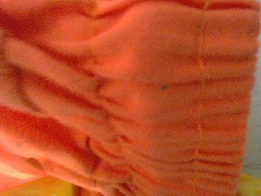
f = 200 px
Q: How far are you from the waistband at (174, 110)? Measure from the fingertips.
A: 2.0 inches.
